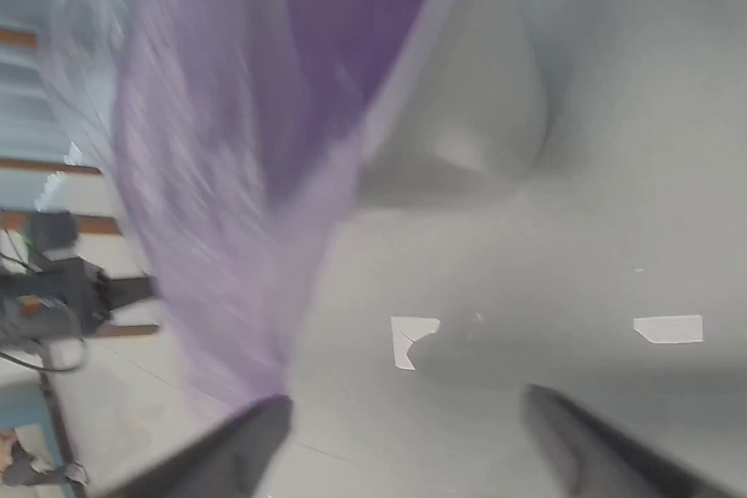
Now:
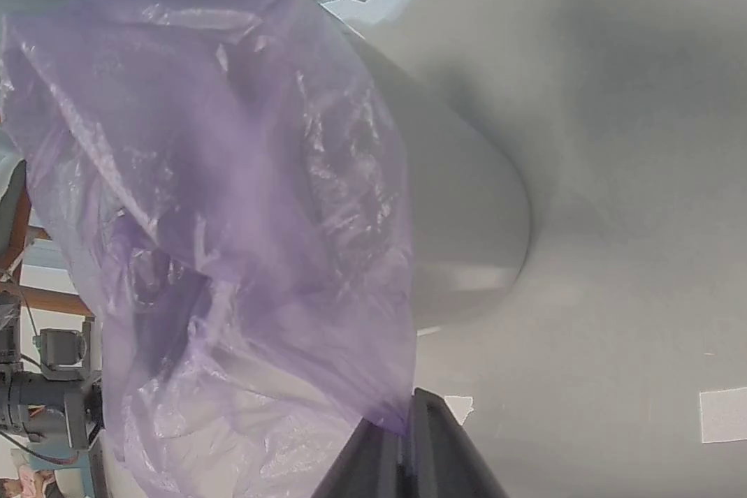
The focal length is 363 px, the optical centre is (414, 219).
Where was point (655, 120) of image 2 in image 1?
[657, 27]
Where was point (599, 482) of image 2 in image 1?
[605, 345]
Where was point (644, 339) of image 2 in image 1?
[645, 213]
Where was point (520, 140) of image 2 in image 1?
[530, 33]
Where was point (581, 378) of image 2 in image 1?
[588, 249]
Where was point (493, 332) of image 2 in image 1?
[503, 211]
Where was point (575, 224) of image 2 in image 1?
[583, 111]
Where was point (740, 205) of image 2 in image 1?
[727, 105]
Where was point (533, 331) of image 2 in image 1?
[542, 208]
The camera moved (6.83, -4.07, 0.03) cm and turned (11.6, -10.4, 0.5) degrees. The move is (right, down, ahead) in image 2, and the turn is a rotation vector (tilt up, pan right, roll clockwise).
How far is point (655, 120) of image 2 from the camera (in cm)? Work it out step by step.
In image 1: (657, 27)
Lens distortion: too large to triangulate
Depth by eye ≈ 23.6 cm
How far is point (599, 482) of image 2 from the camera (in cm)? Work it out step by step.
In image 1: (605, 345)
Lens distortion: too large to triangulate
Depth by eye ≈ 21.2 cm
